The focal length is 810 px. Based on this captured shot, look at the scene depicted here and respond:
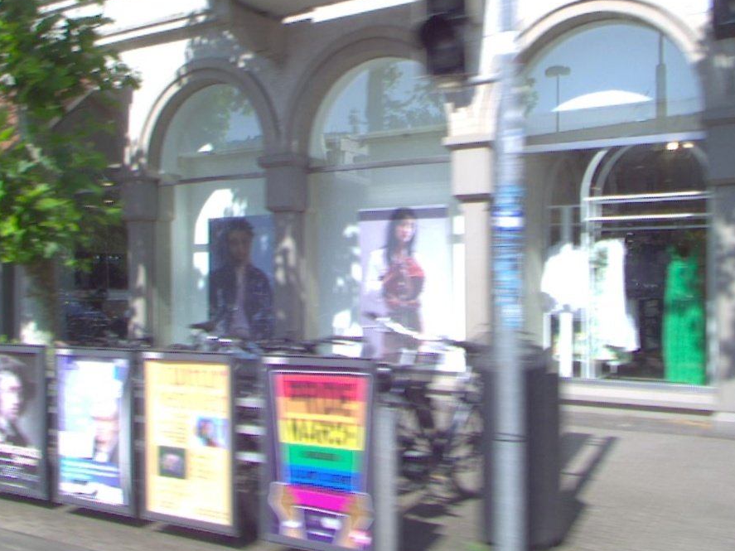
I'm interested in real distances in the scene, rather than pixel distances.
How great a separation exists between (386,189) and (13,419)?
19.1ft

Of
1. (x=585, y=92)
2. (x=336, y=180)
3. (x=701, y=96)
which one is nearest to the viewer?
(x=701, y=96)

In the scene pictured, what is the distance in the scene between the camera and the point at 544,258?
983cm

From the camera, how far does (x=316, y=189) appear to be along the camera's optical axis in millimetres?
10045

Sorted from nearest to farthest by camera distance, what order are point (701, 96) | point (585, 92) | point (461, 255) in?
point (701, 96) < point (585, 92) < point (461, 255)

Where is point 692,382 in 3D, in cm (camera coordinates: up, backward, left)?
(-105, -833, -332)

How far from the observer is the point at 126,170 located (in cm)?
1114

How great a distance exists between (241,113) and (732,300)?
21.3 feet

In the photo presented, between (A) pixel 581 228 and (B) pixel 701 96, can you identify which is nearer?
(B) pixel 701 96

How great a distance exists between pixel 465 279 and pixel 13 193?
443cm

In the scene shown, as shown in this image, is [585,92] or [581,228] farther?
[581,228]

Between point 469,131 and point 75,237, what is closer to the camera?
point 75,237

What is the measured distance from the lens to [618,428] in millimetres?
7557

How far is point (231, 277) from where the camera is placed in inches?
439

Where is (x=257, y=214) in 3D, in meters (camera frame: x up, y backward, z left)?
(0.81, -11.24, 1.52)

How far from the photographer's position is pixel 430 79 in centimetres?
391

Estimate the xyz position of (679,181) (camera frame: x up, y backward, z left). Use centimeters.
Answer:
(164, -1482, -569)

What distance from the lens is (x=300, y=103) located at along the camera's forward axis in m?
9.59

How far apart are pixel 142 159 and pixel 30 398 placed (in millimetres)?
6367

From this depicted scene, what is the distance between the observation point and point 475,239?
8.46 m

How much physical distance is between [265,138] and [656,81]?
4.48 m

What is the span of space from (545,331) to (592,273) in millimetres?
1157

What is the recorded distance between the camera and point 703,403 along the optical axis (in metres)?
7.47
